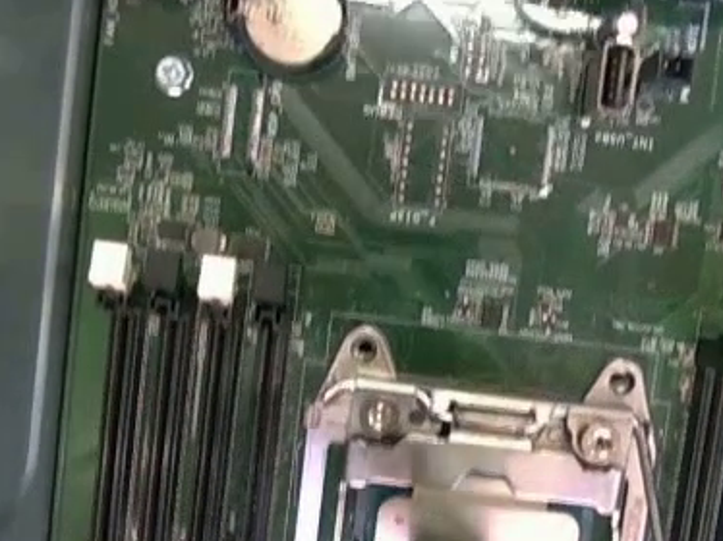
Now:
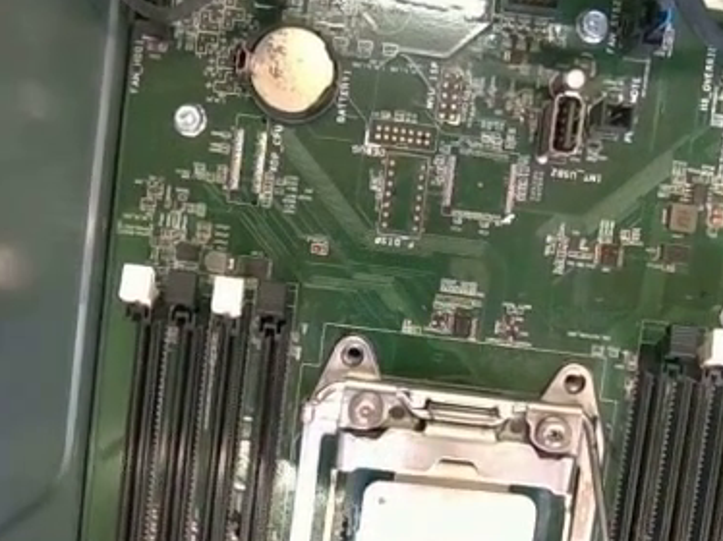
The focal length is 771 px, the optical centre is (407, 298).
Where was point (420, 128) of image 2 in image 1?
[442, 85]
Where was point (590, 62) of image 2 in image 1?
[641, 8]
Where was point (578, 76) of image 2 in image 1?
[631, 21]
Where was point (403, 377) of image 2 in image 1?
[423, 376]
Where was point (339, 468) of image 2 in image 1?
[349, 482]
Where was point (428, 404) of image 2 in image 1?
[452, 407]
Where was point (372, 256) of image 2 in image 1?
[386, 234]
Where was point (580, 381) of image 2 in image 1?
[629, 380]
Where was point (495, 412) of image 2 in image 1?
[531, 417]
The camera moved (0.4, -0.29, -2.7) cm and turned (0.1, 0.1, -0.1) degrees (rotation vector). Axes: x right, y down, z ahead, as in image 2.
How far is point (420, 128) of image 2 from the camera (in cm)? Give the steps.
In image 1: (442, 85)
Lens distortion: small
Corrected for the turn = (442, 85) rotated by (-0.1, -0.1, 0.1) degrees = (441, 87)
Parallax in y = 87 − 128 = -41 px
Pixels from centre = 87 − 298 = -211 px
Depth = (focal length × move down − pixels from centre × move ahead) / parallax = (771 × (-0.29) − (-211) × (-2.7)) / (-41) = (-223.59 − 569.7) / (-41) = -793.29 / (-41) = 19.3 cm
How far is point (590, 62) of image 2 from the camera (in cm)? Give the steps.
In image 1: (641, 8)
Lens distortion: small
Corrected for the turn = (641, 8) rotated by (-0.1, -0.1, 0.1) degrees = (640, 10)
Parallax in y = 10 − 62 = -52 px
Pixels from centre = 10 − 298 = -288 px
Depth = (focal length × move down − pixels from centre × move ahead) / parallax = (771 × (-0.29) − (-288) × (-2.7)) / (-52) = (-223.59 − 777.6) / (-52) = -1001.19 / (-52) = 19.3 cm
